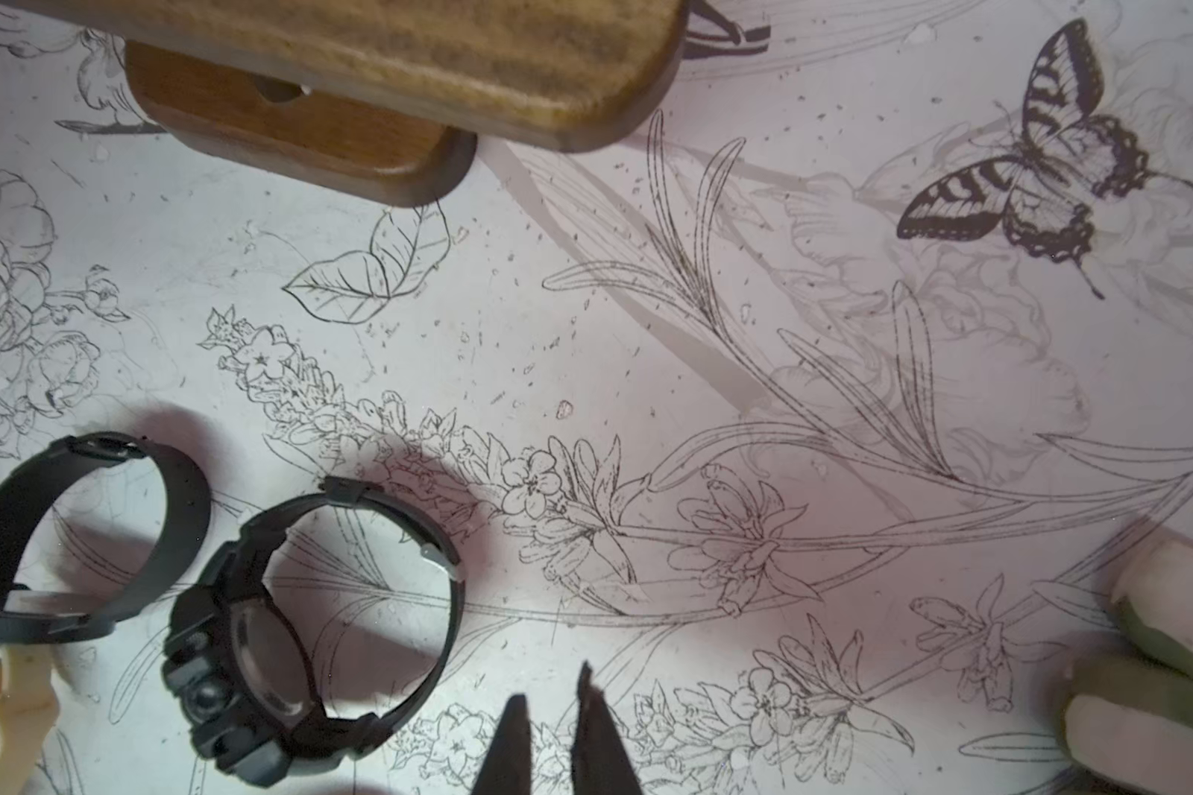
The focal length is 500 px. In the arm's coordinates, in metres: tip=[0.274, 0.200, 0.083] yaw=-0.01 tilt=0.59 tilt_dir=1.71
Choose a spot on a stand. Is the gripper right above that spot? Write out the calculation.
Stand: at (393, 56)
Spot straight below the gripper: (576, 626)
Gap right in the picture ~ -0.035 m
Gap up in the picture ~ 0.126 m
Picture right, in the arm's axes = (cos(yaw), sin(yaw)) = (cos(-0.01), sin(-0.01)) = (1.000, -0.010)
Picture up, in the arm's axes = (-sin(yaw), cos(yaw)) = (0.010, 1.000)
Move = gap right * picture right + gap up * picture up = -0.035 * (1.000, -0.010) + 0.126 * (0.010, 1.000) = (-0.034, 0.126) m
Target = tip + move = (0.274, 0.200) + (-0.034, 0.126) = (0.240, 0.326) m
Distance to move = sqrt((-0.034)**2 + 0.126**2) = 0.131 m
Lined up (within 0.02 m)? 0.131 >= 0.02, so no
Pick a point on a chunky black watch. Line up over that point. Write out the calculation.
Chunky black watch: at (306, 620)
Spot straight below the gripper: (576, 626)
Gap right in the picture ~ -0.096 m
Gap up in the picture ~ -0.001 m
Picture right, in the arm's axes = (cos(yaw), sin(yaw)) = (cos(-0.01), sin(-0.01)) = (1.000, -0.010)
Picture up, in the arm's axes = (-sin(yaw), cos(yaw)) = (0.010, 1.000)
Move = gap right * picture right + gap up * picture up = -0.096 * (1.000, -0.010) + (-0.001) * (0.010, 1.000) = (-0.096, 0.000) m
Target = tip + move = (0.274, 0.200) + (-0.096, 0.000) = (0.178, 0.200) m
Distance to move = sqrt((-0.096)**2 + 0.000**2) = 0.096 m
Lined up before moving (within 0.02 m)? 0.096 >= 0.02, so no
